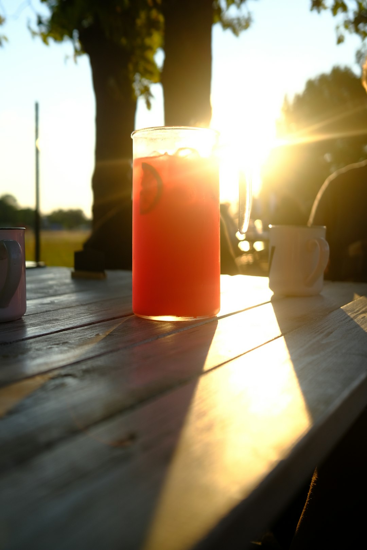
**Question:** Please give distance of the white ceramic mug at <297, 259> from the lemon slice in drink at <150, 188>. (Unit: millimetres) Just the number.
**Answer:** 253

**Question:** Find the distance between the spot at pixel <167, 271> and the camera. (Unit: millimetres) Just the number.
**Answer:** 823

**Question:** Measure the spot at pixel <204, 424> to the spot at pixel <104, 465>, straight line. (Unit: millimetres) Just the number.
**Answer:** 88

